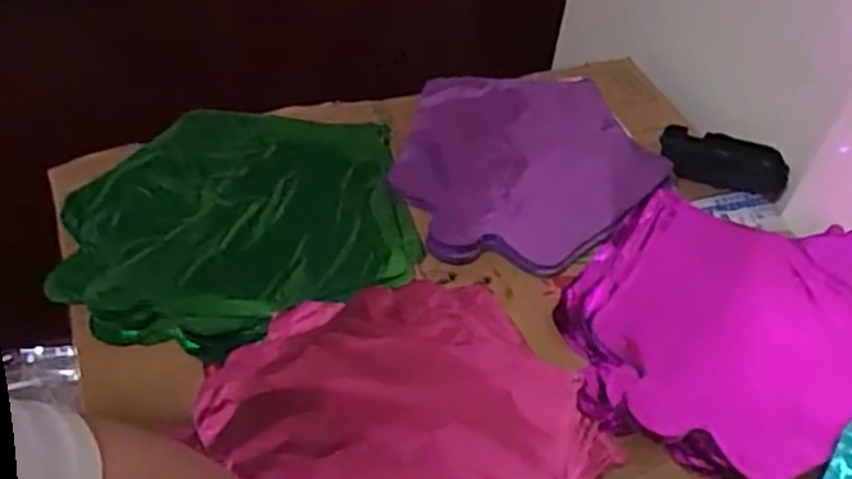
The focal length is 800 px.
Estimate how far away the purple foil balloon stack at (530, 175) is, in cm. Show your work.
Edges: (389, 173), (671, 172)
Physical span ≈ 24.5 cm
Apparent span = √((671 - 389)² + (173 - 172)²) = 282 px
Distance from the camera = focal length · physical span / apparent span = 800 · 24.5 / 282 = 69.5 cm
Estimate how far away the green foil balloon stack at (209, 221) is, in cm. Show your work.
Edges: (45, 294), (390, 148)
Physical span ≈ 29.6 cm
Apparent span = √((390 - 45)² + (294 - 148)²) = 375 px
Distance from the camera = focal length · physical span / apparent span = 800 · 29.6 / 375 = 63.1 cm
